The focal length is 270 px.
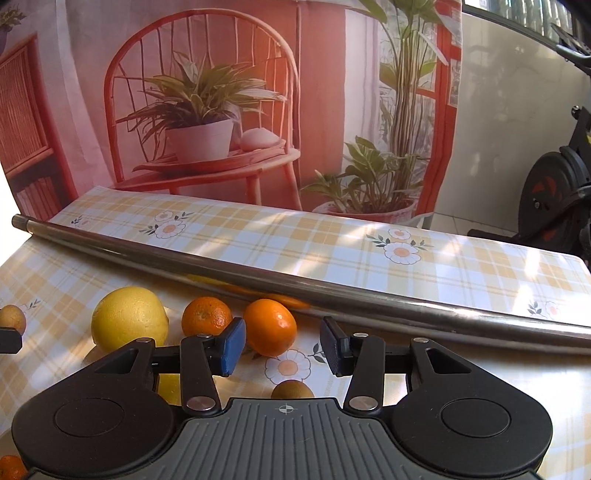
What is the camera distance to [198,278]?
0.219 metres

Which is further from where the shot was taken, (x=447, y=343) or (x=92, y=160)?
(x=92, y=160)

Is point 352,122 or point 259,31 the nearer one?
point 259,31

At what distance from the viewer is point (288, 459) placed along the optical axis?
0.040m

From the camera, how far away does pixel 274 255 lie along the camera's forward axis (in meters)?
0.268

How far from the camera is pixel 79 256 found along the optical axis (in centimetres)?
28.6

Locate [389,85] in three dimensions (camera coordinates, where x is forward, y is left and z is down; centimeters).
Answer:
(53.0, -25.4, -41.2)

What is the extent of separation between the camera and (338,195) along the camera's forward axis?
2.318ft

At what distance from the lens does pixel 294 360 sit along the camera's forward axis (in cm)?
18.0

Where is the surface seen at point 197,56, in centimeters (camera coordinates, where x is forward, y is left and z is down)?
(40.1, 16.1, -38.3)

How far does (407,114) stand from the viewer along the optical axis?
58.3 cm

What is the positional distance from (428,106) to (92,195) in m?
0.821

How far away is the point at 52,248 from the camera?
304 millimetres

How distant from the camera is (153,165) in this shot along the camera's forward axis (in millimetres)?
524

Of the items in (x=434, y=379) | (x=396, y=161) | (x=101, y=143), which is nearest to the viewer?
(x=434, y=379)

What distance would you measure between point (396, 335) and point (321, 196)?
0.557 metres

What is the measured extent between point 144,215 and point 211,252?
15.3cm

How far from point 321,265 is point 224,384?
0.137 m

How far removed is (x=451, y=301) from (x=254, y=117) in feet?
1.634

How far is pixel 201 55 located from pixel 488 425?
23.26 inches

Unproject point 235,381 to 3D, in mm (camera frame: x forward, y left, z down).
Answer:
(169, 32, 82)

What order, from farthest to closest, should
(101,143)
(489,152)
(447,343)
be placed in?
1. (489,152)
2. (101,143)
3. (447,343)

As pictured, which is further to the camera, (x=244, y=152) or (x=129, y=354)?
(x=244, y=152)
